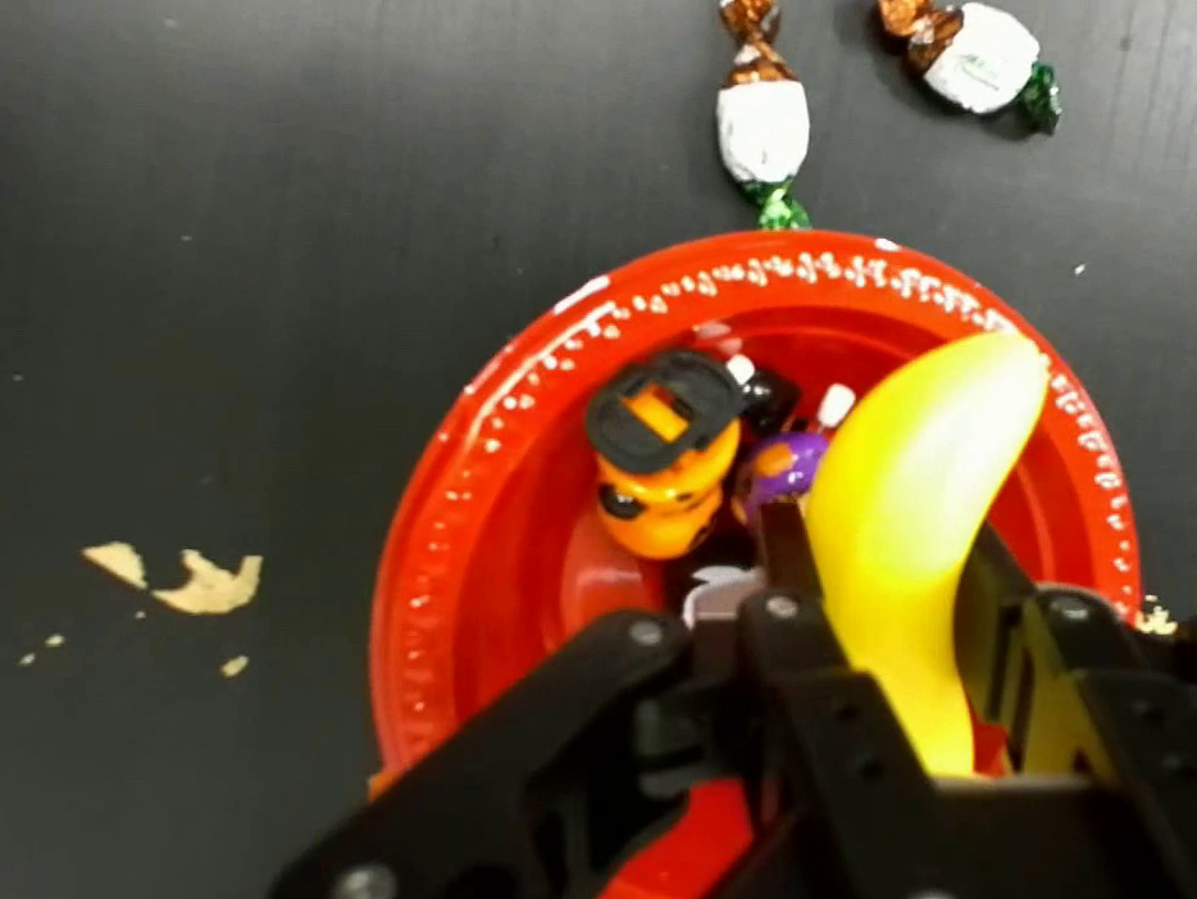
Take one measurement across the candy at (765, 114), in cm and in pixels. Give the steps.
Actual span: about 2.1 cm
Edges: (717, 114), (808, 114)
Span in the image = 808 - 717 = 91 px
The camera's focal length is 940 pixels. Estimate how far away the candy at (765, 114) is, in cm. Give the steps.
Distance = focal length * actual span / span in the image = 940 * 2.1 / 91 = 21.7 cm
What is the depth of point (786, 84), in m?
0.216
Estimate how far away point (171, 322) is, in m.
0.220
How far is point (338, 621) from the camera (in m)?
0.248
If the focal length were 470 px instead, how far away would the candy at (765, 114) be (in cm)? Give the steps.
Distance = focal length * actual span / span in the image = 470 * 2.1 / 91 = 10.8 cm
